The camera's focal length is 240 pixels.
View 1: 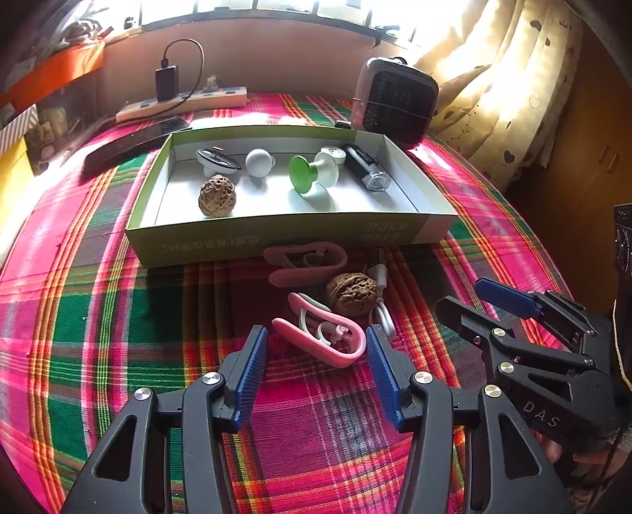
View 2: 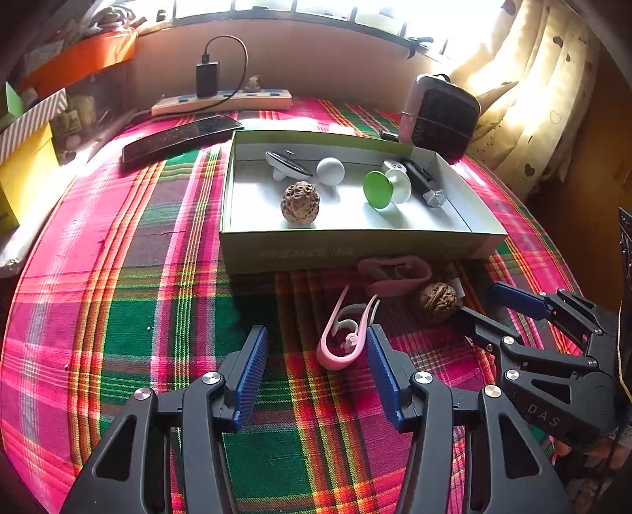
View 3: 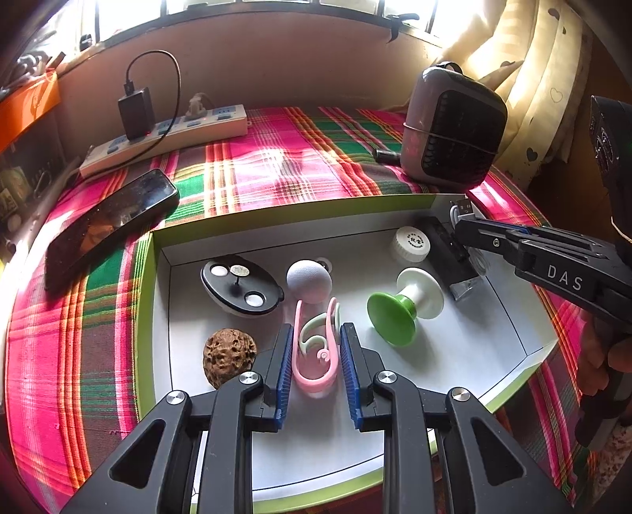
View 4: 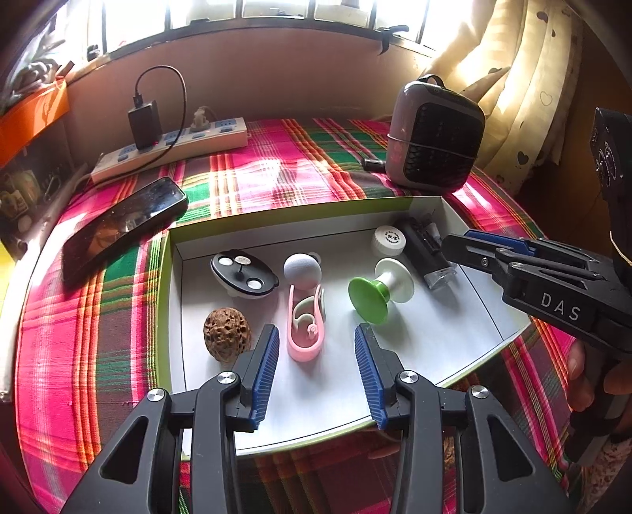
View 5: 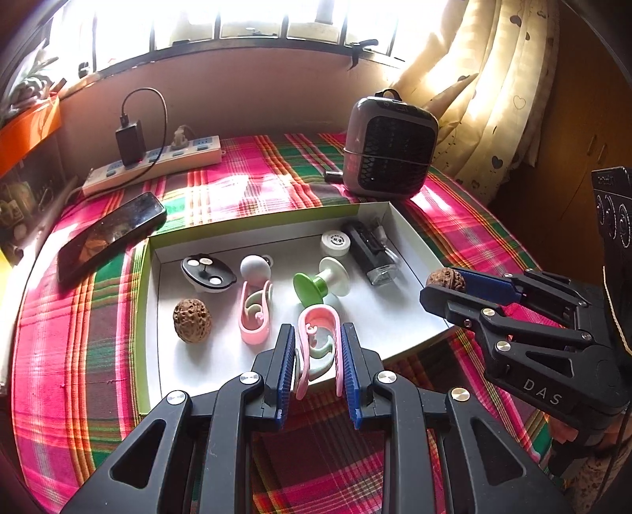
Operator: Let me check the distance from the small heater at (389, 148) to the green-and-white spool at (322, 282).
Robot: The actual distance between the small heater at (389, 148) and the green-and-white spool at (322, 282) is close to 19.0 cm.
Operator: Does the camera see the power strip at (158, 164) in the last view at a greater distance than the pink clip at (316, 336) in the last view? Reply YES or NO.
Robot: YES
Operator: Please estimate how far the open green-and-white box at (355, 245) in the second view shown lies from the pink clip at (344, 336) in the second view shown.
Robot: The distance from the open green-and-white box at (355, 245) in the second view shown to the pink clip at (344, 336) in the second view shown is 5.4 cm.
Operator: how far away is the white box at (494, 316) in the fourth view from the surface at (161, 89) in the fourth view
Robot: Straight-line distance, the surface at (161, 89) in the fourth view to the white box at (494, 316) in the fourth view: 59.7 cm.
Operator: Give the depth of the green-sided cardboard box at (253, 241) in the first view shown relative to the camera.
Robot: The distance from the camera to the green-sided cardboard box at (253, 241) in the first view shown is 14.1 cm.
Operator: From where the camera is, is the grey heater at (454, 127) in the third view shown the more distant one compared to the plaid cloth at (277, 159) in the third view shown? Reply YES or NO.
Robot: NO
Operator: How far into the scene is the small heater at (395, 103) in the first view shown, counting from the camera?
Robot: The small heater at (395, 103) in the first view shown is at a depth of 26.4 cm.
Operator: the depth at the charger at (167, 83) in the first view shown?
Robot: The camera sees the charger at (167, 83) in the first view shown at a depth of 27.3 cm.
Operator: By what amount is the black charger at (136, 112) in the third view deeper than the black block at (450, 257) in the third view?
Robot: The difference in camera distance, the black charger at (136, 112) in the third view minus the black block at (450, 257) in the third view, is 5.0 cm.
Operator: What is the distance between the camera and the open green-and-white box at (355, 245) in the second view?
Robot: The open green-and-white box at (355, 245) in the second view sits 14.3 cm from the camera.
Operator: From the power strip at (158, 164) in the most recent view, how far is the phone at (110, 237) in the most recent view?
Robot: From the power strip at (158, 164) in the most recent view to the phone at (110, 237) in the most recent view it is 15.5 cm.
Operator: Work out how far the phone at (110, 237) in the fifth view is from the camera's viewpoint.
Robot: The distance between the lens and the phone at (110, 237) in the fifth view is 19.7 cm.
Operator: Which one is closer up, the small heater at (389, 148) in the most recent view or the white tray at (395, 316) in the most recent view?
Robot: Of the small heater at (389, 148) in the most recent view and the white tray at (395, 316) in the most recent view, the shallower in depth is the white tray.
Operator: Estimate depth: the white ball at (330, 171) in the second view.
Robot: In camera coordinates, the white ball at (330, 171) in the second view has a depth of 20.5 cm.
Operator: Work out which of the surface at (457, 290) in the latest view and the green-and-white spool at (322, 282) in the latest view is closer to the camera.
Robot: Between the surface at (457, 290) in the latest view and the green-and-white spool at (322, 282) in the latest view, the lens is nearest to the surface at (457, 290) in the latest view.
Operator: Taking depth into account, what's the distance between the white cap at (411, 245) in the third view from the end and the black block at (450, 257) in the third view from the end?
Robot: The distance separating the white cap at (411, 245) in the third view from the end and the black block at (450, 257) in the third view from the end is roughly 3.1 cm.
